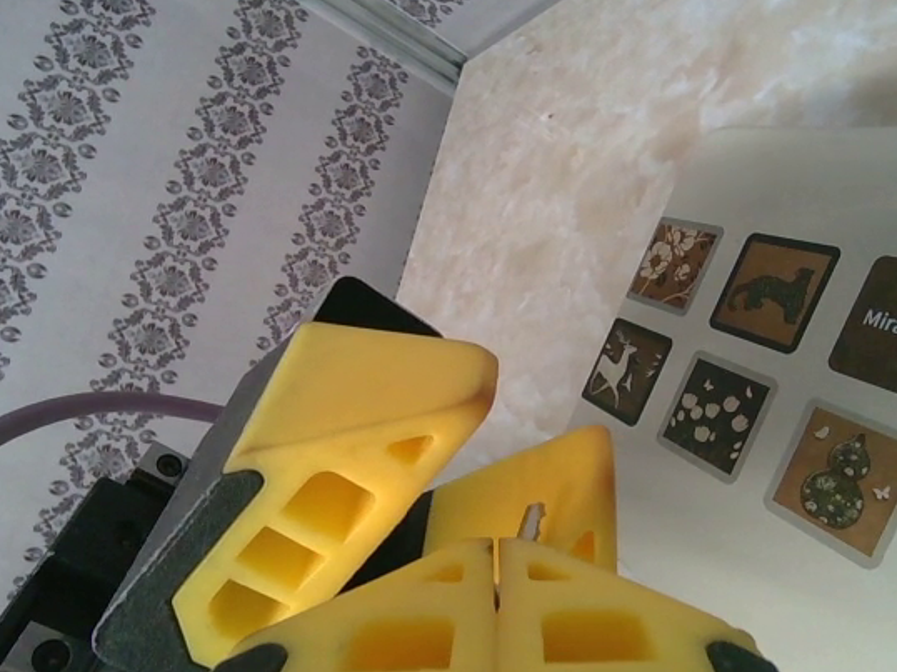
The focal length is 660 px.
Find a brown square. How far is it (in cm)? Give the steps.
Position in the image: (777, 280)
Edges: (750, 340), (796, 240)
Apparent size = sqrt((796 - 750)^2 + (340 - 240)^2) = 110 px
Physical size: about 3.9 cm
Depth = focal length * physical size / apparent size = 660 * 3.9 / 110 = 23.4 cm
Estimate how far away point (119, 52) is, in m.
0.622
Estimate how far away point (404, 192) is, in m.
0.792
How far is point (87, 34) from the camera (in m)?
0.609
